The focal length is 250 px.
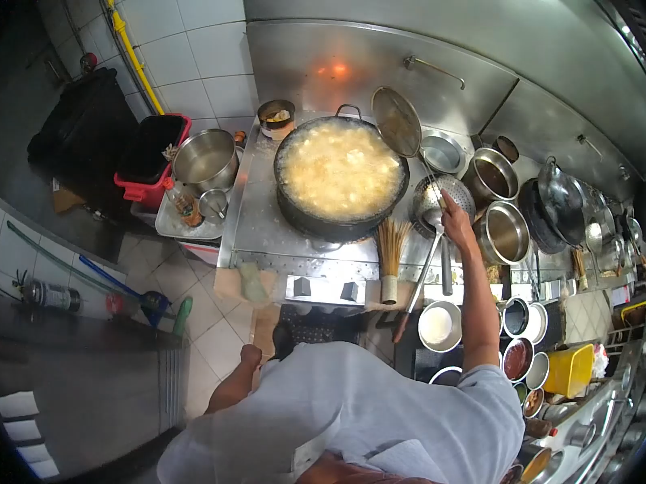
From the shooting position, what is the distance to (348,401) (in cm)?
26.1

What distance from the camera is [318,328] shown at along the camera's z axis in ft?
4.610

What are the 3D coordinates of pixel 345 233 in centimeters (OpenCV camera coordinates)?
(7.4, -2.7, 82.8)

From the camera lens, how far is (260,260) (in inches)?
33.00

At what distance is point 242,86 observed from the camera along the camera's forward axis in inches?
39.39

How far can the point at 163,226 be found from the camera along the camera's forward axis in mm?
872

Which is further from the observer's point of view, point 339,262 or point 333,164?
point 339,262

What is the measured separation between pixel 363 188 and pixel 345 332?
95.8 cm

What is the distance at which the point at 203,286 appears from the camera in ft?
4.703

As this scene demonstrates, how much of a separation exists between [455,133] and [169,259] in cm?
193.7

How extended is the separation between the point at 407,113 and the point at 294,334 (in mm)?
1277

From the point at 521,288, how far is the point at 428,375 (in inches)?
21.93

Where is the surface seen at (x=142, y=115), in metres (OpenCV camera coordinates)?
(-1.054, -0.716, 1.007)

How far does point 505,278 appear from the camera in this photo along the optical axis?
2.588ft

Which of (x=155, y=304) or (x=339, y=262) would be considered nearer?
(x=339, y=262)

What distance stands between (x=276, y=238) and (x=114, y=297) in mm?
1222

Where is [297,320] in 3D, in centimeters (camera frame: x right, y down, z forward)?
(-14.8, 46.2, 141.4)

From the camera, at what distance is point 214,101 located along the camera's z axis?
107.9cm

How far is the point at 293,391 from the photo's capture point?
29.9 centimetres

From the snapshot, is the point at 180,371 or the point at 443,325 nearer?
the point at 443,325

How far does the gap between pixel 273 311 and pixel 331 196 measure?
3.068 feet

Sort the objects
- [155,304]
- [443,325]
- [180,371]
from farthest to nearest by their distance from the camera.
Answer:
[155,304] → [180,371] → [443,325]

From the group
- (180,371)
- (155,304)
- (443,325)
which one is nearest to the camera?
(443,325)
